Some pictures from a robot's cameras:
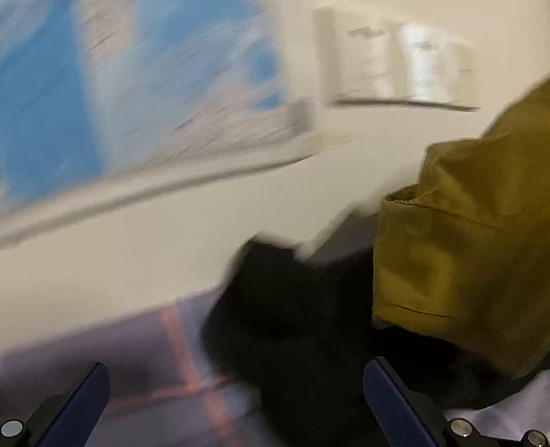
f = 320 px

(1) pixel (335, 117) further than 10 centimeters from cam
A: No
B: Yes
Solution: B
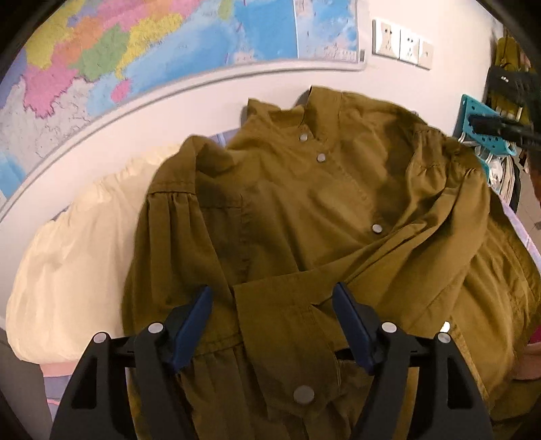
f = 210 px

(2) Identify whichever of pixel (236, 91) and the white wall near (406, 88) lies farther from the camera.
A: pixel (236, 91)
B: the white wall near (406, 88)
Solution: B
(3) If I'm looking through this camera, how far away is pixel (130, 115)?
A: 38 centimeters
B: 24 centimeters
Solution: B
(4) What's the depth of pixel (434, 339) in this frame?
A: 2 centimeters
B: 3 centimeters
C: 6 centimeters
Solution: C
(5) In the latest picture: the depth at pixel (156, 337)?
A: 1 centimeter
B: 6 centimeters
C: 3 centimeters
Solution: B
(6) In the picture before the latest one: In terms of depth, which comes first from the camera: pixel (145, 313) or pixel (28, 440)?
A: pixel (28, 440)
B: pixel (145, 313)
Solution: A
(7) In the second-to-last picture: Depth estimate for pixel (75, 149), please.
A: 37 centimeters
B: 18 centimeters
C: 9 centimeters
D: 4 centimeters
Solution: B
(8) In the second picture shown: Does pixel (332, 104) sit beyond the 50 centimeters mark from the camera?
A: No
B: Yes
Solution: A
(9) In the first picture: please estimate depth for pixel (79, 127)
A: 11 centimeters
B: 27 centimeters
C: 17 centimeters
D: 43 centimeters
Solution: C
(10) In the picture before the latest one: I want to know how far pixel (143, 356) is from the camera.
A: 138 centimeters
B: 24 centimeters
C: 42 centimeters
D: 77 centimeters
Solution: B
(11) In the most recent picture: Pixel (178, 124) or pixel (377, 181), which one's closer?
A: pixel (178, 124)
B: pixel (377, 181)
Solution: B
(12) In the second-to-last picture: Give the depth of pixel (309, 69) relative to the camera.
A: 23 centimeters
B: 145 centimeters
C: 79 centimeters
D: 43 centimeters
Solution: A
